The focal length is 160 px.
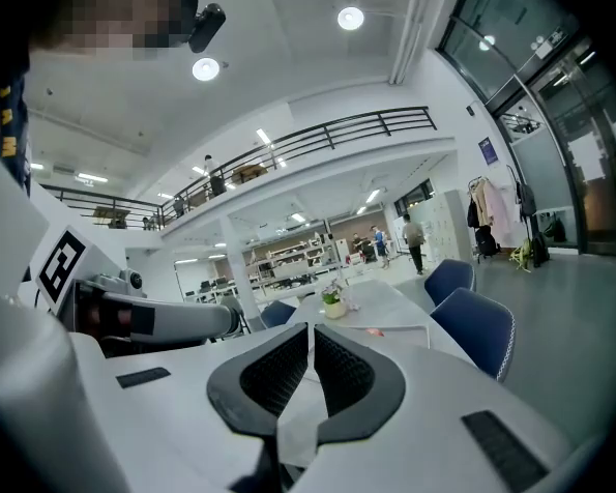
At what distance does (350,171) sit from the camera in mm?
2783

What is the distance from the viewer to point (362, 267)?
5156mm

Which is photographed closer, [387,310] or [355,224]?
[387,310]

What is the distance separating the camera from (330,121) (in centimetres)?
287.4

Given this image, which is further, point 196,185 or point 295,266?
point 196,185

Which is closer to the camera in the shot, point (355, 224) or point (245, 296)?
point (245, 296)

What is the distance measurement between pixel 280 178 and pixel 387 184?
3.517 m

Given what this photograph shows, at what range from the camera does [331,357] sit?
82 millimetres

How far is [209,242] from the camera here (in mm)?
4976

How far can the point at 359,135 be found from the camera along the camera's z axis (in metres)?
2.839

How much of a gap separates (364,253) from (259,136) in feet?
16.609

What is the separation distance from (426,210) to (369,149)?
254.9cm

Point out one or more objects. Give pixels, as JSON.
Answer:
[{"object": "apple", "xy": [376, 332]}]

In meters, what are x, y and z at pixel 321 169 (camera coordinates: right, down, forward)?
(0.251, -1.452, 2.782)

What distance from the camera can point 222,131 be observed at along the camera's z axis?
3260 mm

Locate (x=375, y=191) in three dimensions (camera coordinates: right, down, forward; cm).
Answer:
(200.6, -166.3, 435.1)

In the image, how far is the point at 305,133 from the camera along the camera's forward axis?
3.014 m

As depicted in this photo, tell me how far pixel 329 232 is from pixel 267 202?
5.012 ft
